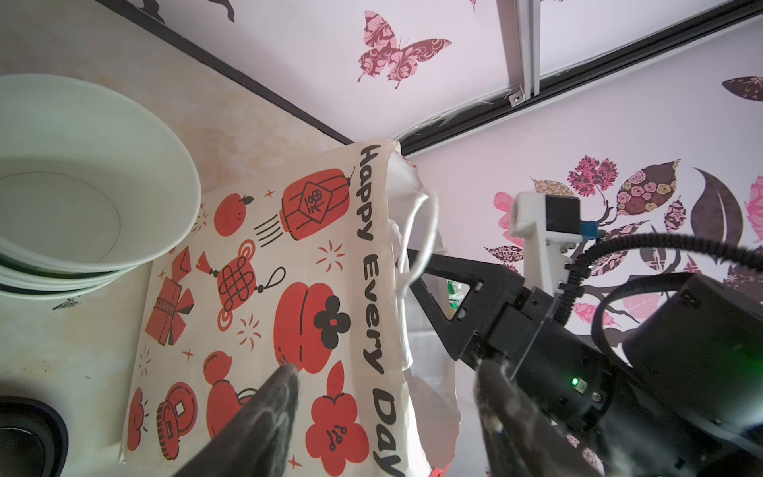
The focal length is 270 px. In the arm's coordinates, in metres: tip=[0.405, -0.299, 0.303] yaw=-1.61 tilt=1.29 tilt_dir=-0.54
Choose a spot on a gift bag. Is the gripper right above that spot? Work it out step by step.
Gift bag: at (276, 287)
Where the gripper would land: (82, 395)
Offset right in the image ≈ 0.021 m
Offset up in the image ≈ 0.057 m
Image right, in the arm's axes = (cos(yaw), sin(yaw)) = (cos(-1.61), sin(-1.61)) = (-0.039, -0.999)
Image up, in the arm's axes = (-sin(yaw), cos(yaw)) = (0.999, -0.039)
Move = offset right · image right + offset up · image up = 0.021 · (-0.039, -0.999) + 0.057 · (0.999, -0.039) = (0.056, -0.023) m
Target = tip + move = (0.405, -0.299) + (0.056, -0.023) = (0.461, -0.322) m
Length of the move = √(0.056² + (-0.023)²) = 0.061 m
Lined up (within 0.02 m)? 0.061 ≥ 0.02, so no
